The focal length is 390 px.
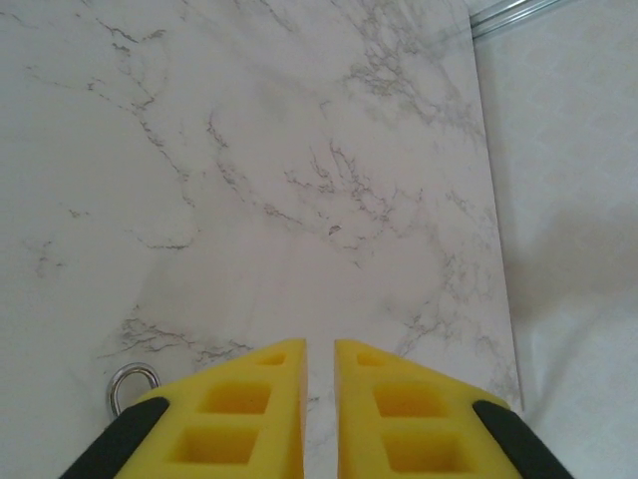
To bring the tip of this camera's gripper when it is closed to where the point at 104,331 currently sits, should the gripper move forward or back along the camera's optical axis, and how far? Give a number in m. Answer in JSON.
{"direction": "forward", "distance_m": 0.048}

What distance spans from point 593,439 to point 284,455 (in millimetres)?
681

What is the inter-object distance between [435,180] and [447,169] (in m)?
0.047

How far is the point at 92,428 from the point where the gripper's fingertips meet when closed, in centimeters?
9.7

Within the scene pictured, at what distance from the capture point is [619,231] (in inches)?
21.22

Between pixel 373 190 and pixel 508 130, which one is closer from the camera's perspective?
pixel 373 190

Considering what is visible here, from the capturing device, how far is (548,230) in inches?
23.39

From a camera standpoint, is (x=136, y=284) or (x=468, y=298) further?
(x=468, y=298)

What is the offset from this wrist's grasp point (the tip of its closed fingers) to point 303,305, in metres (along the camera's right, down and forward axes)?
(-0.009, 0.010, 0.134)

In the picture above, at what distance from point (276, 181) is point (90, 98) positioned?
4.01 inches

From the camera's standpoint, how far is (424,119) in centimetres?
41.7

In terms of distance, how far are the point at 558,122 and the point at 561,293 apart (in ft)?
0.857

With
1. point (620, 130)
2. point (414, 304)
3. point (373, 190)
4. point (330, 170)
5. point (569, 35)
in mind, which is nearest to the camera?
point (330, 170)

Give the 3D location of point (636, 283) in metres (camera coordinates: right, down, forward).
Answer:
(0.433, 0.063, 0.525)

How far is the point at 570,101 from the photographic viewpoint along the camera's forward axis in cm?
58.4

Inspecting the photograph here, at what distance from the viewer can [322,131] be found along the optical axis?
0.269m

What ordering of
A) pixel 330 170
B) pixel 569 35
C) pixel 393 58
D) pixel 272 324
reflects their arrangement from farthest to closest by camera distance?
pixel 569 35, pixel 393 58, pixel 330 170, pixel 272 324

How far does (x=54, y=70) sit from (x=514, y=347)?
26.37 inches

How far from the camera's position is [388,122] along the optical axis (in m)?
0.350

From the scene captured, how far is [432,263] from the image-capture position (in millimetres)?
381

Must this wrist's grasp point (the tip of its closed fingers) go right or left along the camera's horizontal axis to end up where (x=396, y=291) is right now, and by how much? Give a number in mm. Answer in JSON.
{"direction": "right", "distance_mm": 63}

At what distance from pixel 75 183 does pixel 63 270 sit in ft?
0.107

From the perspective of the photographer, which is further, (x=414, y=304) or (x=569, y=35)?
(x=569, y=35)

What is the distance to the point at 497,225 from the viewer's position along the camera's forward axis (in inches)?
25.19

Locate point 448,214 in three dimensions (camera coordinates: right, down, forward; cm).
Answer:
(14.4, -2.6, 43.1)

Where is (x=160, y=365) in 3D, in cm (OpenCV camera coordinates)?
(-6.4, 5.2, 15.8)

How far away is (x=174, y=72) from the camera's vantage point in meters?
0.183
